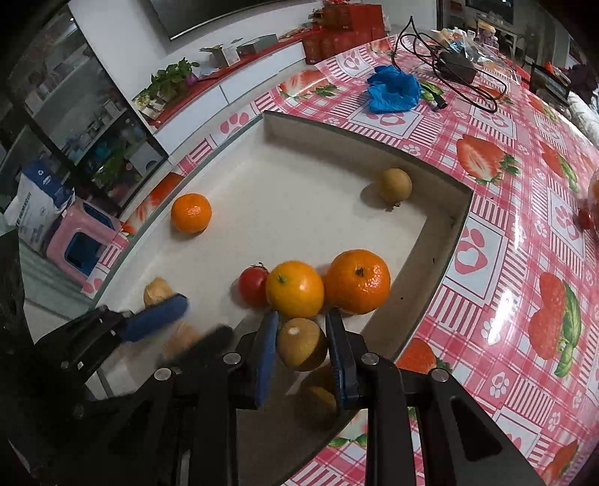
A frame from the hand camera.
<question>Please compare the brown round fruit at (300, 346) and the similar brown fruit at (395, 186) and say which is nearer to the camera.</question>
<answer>brown round fruit</answer>
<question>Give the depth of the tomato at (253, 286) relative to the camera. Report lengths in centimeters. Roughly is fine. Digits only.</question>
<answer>13</answer>
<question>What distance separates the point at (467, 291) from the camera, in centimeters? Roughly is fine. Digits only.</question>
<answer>13</answer>
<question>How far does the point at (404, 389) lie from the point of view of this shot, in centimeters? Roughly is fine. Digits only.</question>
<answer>6</answer>
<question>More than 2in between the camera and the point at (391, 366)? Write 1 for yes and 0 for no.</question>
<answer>1</answer>
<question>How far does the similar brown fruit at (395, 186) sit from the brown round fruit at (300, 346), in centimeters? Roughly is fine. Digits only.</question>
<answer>12</answer>
